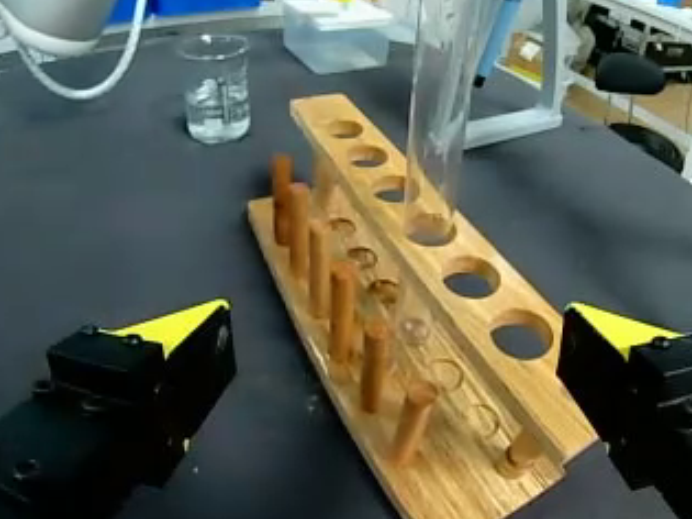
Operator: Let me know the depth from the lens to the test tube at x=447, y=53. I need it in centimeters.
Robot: Depth: 13.9 cm.
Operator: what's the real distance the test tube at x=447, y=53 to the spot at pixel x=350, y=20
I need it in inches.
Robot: I get 15.7 in.
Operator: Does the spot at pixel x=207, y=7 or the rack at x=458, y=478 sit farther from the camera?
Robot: It's the spot at pixel x=207, y=7.
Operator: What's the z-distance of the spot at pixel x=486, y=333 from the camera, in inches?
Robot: I'd say 5.8 in.
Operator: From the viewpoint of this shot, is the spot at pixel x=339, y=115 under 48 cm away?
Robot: Yes
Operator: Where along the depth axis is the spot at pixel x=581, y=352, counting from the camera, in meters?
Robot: Close to 0.093 m.
